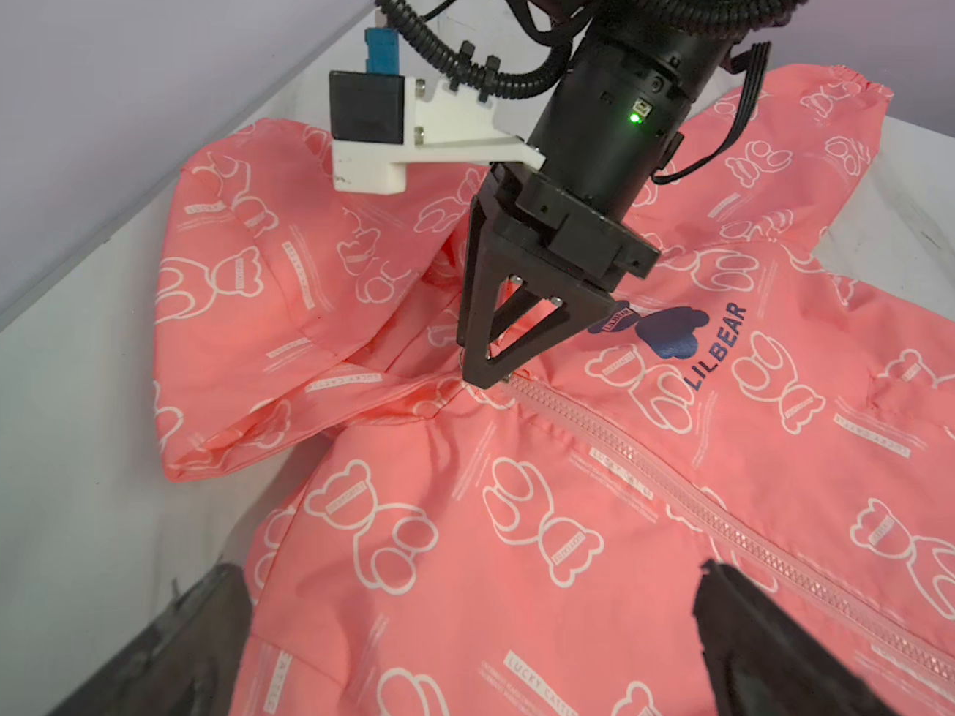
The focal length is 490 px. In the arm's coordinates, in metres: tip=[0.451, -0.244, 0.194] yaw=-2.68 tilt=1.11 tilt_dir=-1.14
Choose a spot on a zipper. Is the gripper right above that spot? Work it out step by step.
Zipper: at (702, 511)
Where the gripper would land: (466, 655)
Error right in the picture ≈ 0.134 m
Error up in the picture ≈ 0.064 m
Picture right, in the arm's axes = (cos(yaw), sin(yaw)) = (cos(-2.68), sin(-2.68)) = (-0.895, -0.445)
Picture up, in the arm's axes = (-sin(yaw), cos(yaw)) = (0.445, -0.895)
Move = error right × picture right + error up × picture up = 0.134 × (-0.895, -0.445) + 0.064 × (0.445, -0.895) = (-0.091, -0.117) m
Target = tip + move = (0.451, -0.244) + (-0.091, -0.117) = (0.360, -0.361) m
Length of the move = √((-0.091)² + (-0.117)²) = 0.148 m
Lined up (within 0.02 m)? 0.148 ≥ 0.02, so no
